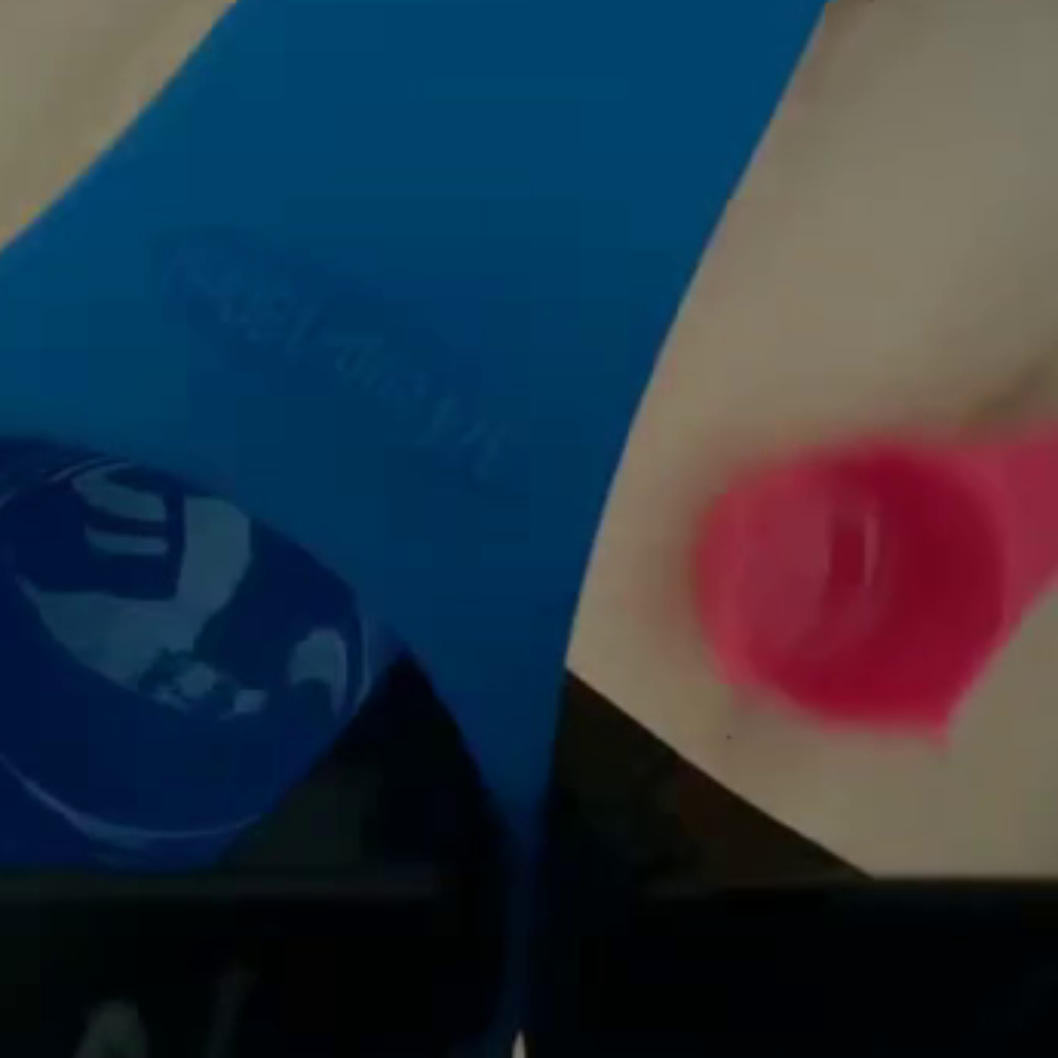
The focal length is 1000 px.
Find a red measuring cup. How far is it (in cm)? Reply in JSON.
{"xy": [884, 547], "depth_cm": 28.7}
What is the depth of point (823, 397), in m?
0.294
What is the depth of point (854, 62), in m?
0.287
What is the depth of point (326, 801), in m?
0.067
